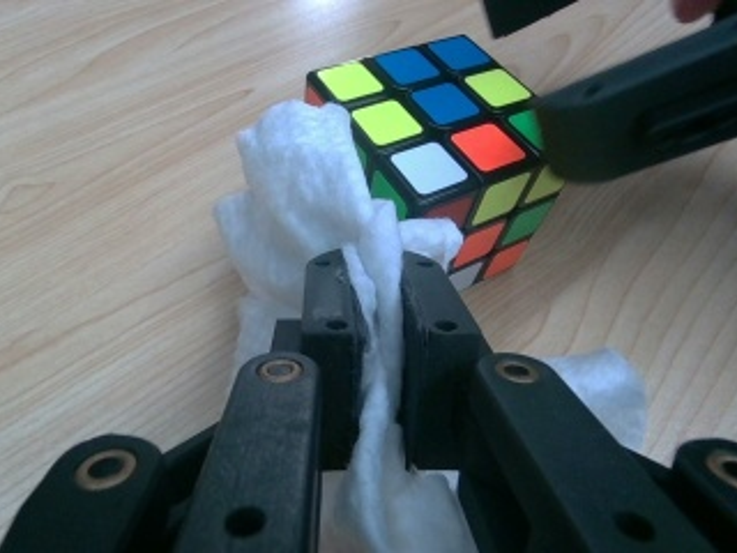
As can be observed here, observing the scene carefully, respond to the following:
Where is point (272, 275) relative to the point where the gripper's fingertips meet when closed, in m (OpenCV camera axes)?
(-0.021, -0.008, 0.001)

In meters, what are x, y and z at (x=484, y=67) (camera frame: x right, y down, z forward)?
(0.032, -0.059, 0.144)

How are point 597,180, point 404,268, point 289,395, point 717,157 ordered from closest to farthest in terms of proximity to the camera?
point 289,395 → point 404,268 → point 597,180 → point 717,157

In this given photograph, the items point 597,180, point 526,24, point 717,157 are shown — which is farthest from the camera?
point 717,157

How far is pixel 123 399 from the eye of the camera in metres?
0.134

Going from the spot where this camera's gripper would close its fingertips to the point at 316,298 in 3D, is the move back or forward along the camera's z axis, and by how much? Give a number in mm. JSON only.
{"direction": "back", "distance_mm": 29}

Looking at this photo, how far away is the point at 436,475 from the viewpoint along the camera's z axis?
8.5cm

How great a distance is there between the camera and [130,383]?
0.137 meters

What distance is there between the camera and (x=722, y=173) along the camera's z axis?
226 mm

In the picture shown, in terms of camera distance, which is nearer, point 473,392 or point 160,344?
point 473,392

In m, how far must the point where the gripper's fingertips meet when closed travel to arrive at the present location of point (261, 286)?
0.026

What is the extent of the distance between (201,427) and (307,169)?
7.9 centimetres

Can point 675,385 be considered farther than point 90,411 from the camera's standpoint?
Yes

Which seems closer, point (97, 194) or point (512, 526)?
point (512, 526)

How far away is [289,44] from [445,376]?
0.708 feet

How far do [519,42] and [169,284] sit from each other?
22.0 cm

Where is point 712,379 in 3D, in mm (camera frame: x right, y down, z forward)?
(107, 32, 166)

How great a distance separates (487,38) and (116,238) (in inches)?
8.39

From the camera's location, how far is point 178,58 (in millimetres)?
226

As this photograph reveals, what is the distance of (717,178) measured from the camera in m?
0.224

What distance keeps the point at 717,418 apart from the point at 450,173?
0.120 metres

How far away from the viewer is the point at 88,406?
0.430 ft

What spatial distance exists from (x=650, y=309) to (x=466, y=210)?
0.093m

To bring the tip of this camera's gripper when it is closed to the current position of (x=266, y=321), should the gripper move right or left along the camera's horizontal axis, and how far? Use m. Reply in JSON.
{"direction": "left", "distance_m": 0.024}

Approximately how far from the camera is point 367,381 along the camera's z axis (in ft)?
0.282

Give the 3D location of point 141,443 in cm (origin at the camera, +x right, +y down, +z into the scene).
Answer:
(-2.8, 2.1, 5.9)

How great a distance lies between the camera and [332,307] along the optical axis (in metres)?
0.082
